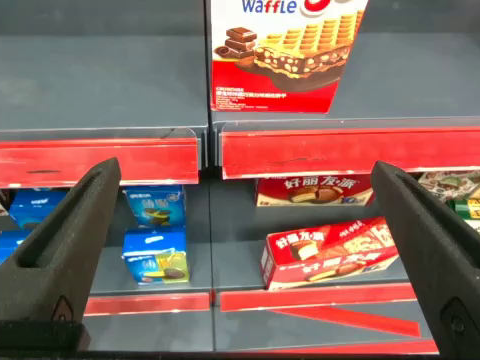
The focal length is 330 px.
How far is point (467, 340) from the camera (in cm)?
7.4
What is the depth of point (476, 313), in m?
0.071
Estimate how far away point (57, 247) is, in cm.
8.2
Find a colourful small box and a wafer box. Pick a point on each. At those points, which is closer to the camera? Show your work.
Colourful small box: pixel (153, 255), depth ~ 50.0 cm
Wafer box: pixel (282, 40), depth ~ 21.8 cm
Comparison: 21.8 < 50.0
Closer: wafer box
